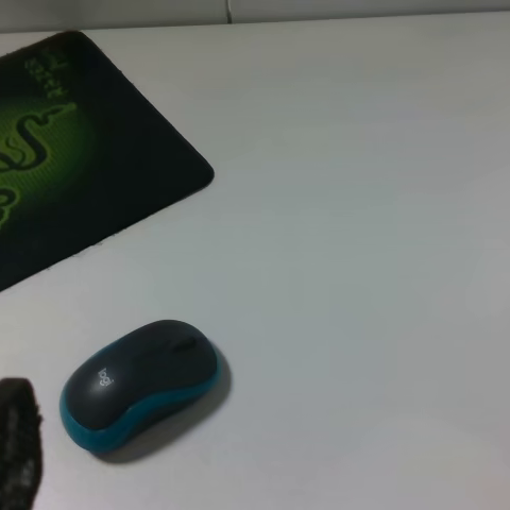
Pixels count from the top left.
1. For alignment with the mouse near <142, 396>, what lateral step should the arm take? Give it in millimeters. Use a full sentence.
The sideways correction needed to align the end effector with the mouse near <142, 396> is 71 millimeters left.
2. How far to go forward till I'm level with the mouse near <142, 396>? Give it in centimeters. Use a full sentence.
The mouse near <142, 396> lies ahead of the gripper tips, along the gripper axis, by 21.1 centimeters.
